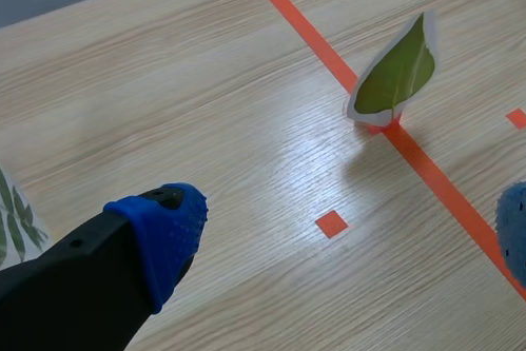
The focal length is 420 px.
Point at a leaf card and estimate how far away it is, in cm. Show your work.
Pixel: (405, 65)
Opposite edges: (356, 120), (436, 32)
Apparent size = √((436 - 356)² + (120 - 32)²) = 119 px
Physical size ≈ 9.4 cm
Distance = focal length · physical size / apparent size = 420 · 9.4 / 119 = 33.2 cm
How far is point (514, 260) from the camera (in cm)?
10.4
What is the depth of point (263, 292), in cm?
31.4
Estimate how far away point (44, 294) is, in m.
0.07
